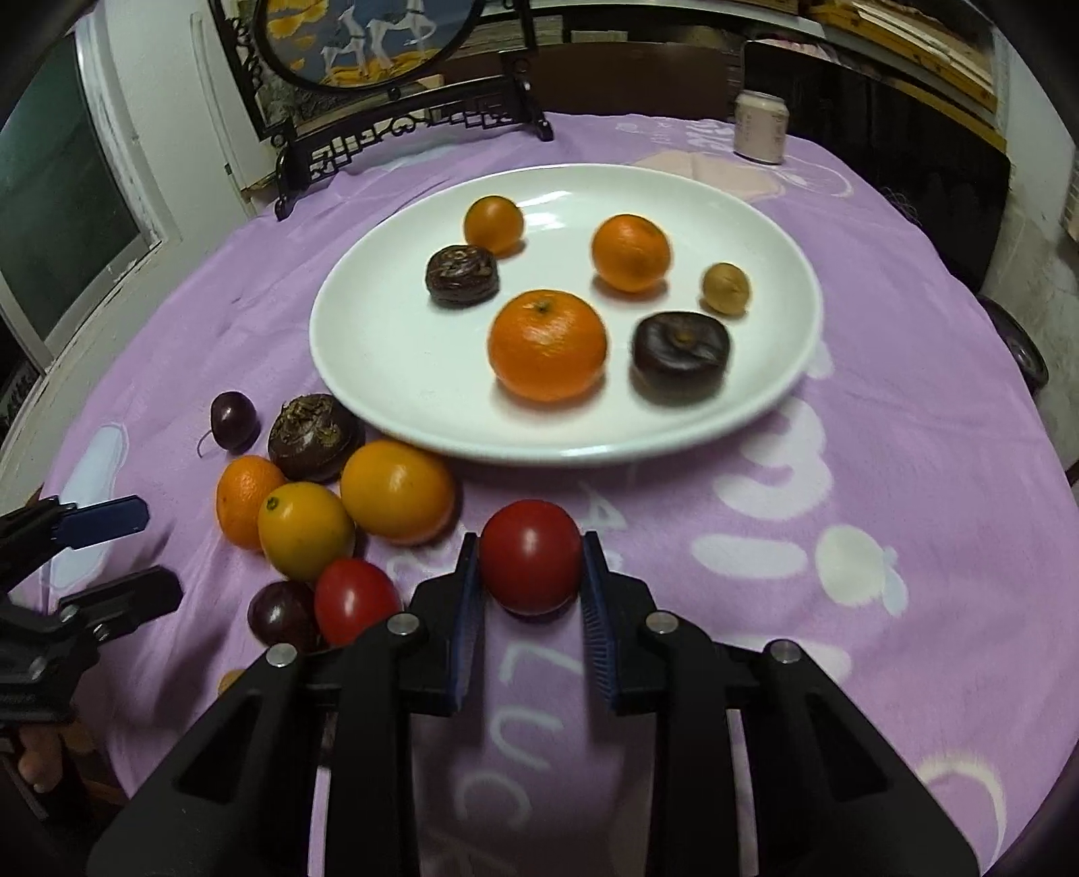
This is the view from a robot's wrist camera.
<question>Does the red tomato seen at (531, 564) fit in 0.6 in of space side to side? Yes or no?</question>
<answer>no</answer>
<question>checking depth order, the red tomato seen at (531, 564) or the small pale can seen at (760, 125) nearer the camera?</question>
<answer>the red tomato</answer>
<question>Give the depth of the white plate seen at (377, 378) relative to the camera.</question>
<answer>roughly 17.1 cm</answer>
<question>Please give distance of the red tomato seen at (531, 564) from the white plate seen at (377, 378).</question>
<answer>roughly 11.2 cm</answer>
